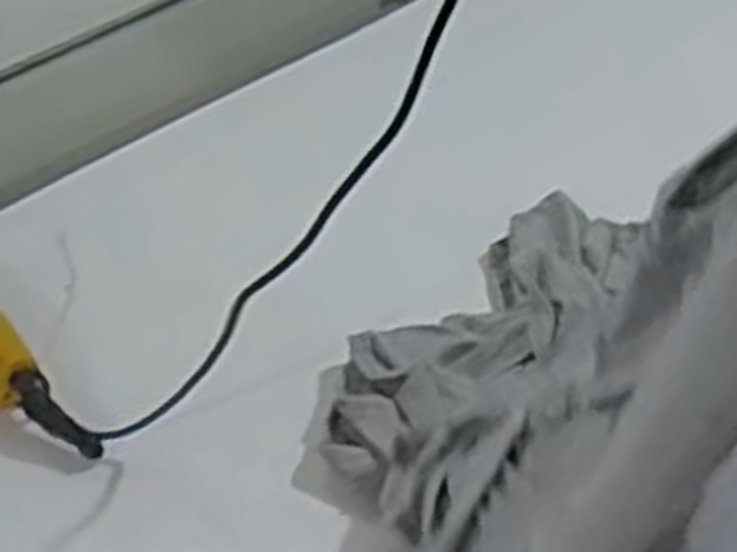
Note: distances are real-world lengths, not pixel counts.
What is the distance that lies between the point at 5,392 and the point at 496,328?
1.274 feet

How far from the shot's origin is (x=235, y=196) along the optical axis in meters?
1.170

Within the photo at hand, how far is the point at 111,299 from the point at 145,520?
0.259 metres

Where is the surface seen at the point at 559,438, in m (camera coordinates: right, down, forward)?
(0.108, 0.092, 0.690)

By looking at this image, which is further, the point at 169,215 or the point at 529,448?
the point at 169,215

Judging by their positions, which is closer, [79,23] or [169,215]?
[169,215]

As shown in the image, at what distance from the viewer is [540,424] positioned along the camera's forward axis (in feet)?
2.346

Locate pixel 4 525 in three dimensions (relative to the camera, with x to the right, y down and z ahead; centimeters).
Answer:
(-26.9, 18.6, 94.1)

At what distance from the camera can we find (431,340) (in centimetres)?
97.6

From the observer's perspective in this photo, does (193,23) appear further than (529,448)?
Yes

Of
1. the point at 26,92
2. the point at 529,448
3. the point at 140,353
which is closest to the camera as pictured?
the point at 529,448

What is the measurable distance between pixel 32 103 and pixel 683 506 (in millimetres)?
983

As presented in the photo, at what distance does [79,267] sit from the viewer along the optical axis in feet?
3.797

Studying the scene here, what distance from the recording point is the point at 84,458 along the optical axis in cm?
96.6

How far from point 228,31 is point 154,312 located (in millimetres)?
752

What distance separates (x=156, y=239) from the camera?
1164mm

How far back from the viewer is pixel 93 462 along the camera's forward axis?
3.167ft

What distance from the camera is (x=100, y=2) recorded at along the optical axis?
1.504 meters

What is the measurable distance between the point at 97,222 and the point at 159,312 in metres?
0.135

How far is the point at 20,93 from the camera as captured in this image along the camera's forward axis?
1480 mm

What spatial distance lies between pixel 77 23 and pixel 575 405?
0.976 meters

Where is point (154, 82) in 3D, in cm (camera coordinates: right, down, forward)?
(-26.3, -23.9, 157.8)

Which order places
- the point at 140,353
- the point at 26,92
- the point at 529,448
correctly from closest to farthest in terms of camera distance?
the point at 529,448, the point at 140,353, the point at 26,92
